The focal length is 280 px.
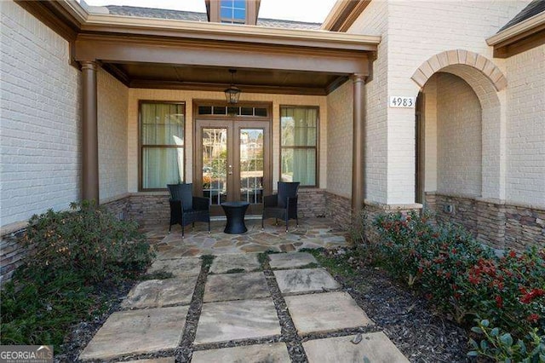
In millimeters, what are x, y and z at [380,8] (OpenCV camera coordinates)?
(1581, -2530, 4141)

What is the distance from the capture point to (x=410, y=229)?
2949 millimetres

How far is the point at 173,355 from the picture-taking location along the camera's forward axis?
74.9 inches

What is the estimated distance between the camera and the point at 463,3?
4.11 m

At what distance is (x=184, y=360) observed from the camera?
186 centimetres

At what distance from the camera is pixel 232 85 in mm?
6133

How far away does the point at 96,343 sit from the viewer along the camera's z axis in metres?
2.02

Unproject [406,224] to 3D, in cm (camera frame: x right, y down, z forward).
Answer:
(145, 46, 305)

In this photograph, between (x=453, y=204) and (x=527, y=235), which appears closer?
(x=527, y=235)

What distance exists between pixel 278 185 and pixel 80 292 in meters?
3.97

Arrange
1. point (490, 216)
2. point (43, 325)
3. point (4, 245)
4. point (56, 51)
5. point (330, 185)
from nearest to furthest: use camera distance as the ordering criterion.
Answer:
point (43, 325), point (4, 245), point (56, 51), point (490, 216), point (330, 185)

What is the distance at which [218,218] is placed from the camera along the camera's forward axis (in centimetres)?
632

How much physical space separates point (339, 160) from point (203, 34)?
344cm

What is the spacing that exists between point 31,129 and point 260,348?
322 centimetres

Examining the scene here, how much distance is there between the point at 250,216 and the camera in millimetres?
6434

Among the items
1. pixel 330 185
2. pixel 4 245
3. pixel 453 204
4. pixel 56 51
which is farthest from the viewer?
pixel 330 185

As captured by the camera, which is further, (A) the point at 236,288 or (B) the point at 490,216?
(B) the point at 490,216

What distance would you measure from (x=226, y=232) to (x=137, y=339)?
3.05 m

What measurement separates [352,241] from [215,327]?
255cm

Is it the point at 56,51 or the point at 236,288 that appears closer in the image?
the point at 236,288

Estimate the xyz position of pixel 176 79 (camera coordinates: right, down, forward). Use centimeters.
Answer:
(-201, -214, 593)

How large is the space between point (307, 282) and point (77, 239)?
238cm

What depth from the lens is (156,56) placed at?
4.02 metres
